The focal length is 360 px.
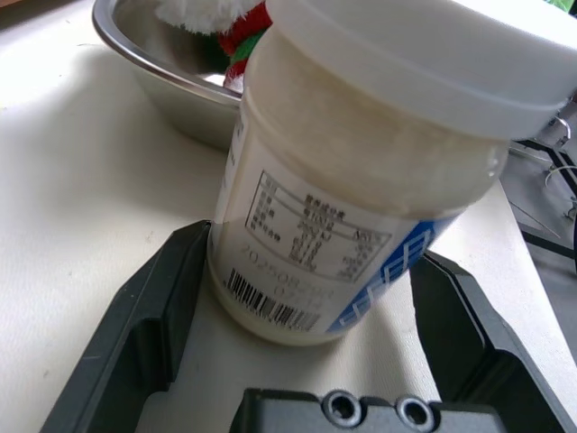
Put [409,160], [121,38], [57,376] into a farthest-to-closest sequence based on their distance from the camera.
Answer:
[121,38] → [57,376] → [409,160]

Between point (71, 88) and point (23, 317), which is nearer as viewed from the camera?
point (23, 317)

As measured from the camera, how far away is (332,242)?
6.9 cm

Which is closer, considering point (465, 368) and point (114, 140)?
point (465, 368)

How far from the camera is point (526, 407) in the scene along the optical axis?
0.067m

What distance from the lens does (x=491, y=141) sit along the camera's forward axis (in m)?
0.059

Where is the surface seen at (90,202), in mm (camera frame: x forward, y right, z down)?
(118, -66, -5)

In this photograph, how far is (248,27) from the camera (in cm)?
14.4

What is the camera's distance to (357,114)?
2.22 inches

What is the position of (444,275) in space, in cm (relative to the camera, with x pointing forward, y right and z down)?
(8.6, 3.8, 1.4)

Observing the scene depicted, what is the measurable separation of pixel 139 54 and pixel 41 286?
0.079 m

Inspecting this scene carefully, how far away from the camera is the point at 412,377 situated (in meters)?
0.106

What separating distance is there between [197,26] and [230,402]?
0.144 meters

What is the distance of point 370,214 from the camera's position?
6.5cm

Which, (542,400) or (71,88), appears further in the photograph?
(71,88)

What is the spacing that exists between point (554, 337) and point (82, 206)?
0.587ft

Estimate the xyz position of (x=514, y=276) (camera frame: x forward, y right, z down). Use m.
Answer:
(0.155, 0.100, 0.026)

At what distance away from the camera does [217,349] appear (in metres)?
0.098

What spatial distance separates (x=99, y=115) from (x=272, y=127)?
0.380 feet

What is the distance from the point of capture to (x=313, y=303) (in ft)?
0.273

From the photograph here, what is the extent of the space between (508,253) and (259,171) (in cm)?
15.0

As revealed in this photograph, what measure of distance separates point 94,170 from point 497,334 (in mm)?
131

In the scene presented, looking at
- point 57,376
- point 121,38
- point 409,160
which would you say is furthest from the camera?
point 121,38
